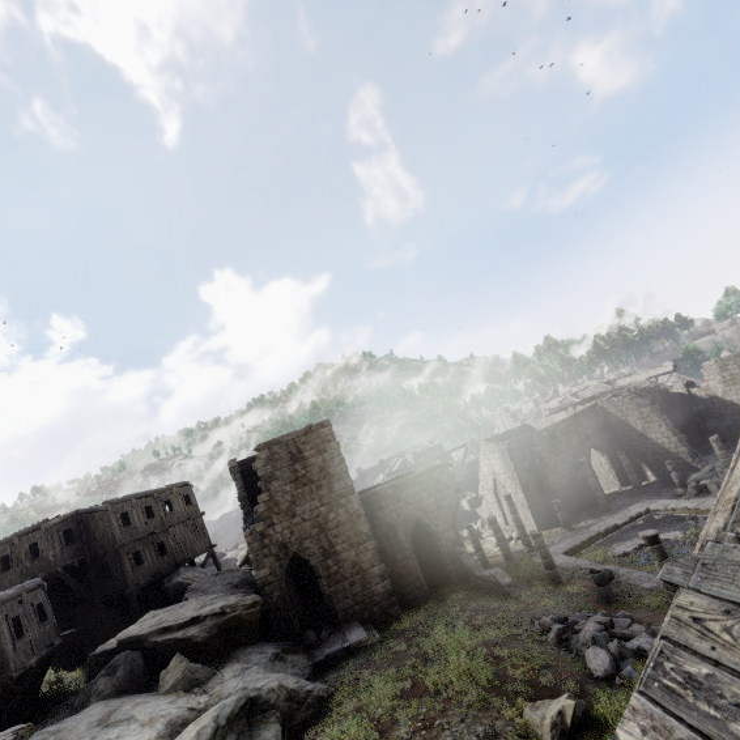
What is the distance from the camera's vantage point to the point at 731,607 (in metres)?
3.16

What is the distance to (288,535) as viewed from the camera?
813 inches

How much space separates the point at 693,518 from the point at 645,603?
11730mm

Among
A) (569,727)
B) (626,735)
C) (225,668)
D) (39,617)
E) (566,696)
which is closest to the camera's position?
(626,735)

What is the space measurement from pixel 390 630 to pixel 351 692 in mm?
4748

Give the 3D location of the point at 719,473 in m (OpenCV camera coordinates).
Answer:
(22.38, 6.84, 27.72)

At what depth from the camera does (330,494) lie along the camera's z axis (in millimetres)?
21640

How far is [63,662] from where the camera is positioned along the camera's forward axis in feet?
82.6

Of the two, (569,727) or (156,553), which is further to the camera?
(156,553)

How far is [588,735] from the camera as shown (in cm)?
972

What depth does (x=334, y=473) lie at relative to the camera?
71.9 feet

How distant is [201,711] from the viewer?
42.0 ft

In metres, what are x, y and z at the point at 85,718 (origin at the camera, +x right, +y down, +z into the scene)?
(-9.56, 11.77, 13.43)

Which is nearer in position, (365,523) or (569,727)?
(569,727)

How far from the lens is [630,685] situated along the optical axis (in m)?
11.8

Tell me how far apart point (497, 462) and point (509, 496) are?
626cm

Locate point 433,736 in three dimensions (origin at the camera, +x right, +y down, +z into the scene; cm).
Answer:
(157, 924, 1038)

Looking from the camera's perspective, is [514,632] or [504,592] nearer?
[514,632]

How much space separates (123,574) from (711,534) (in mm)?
30827

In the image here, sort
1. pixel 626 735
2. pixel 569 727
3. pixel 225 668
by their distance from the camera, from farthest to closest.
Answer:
pixel 225 668 > pixel 569 727 > pixel 626 735

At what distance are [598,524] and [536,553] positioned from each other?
443cm

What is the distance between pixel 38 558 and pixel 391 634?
21.7 meters

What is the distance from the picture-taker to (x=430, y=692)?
41.1ft
